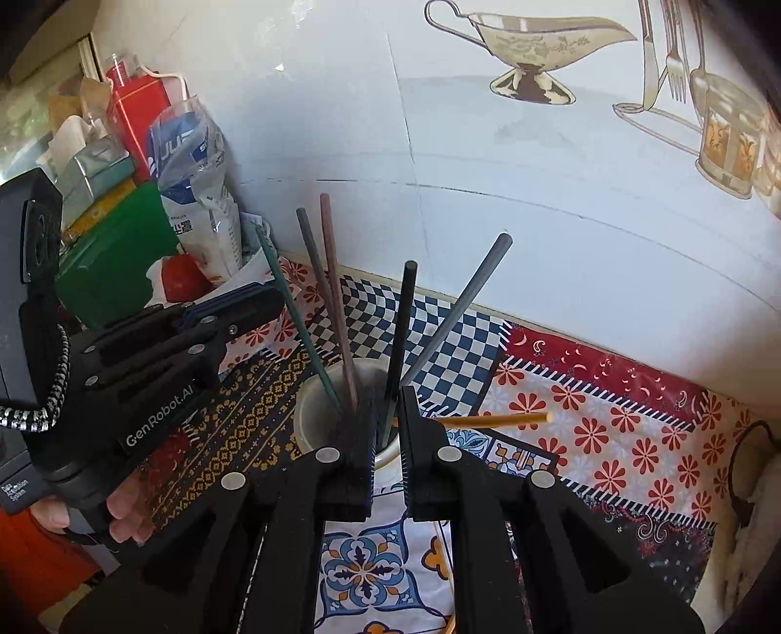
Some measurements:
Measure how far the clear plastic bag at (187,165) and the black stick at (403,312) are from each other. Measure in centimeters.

29.5 centimeters

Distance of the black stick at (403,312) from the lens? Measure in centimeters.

14.5 centimeters

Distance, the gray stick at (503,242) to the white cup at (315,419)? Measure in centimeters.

18.1 centimeters

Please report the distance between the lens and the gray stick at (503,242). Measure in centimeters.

14.2 centimeters

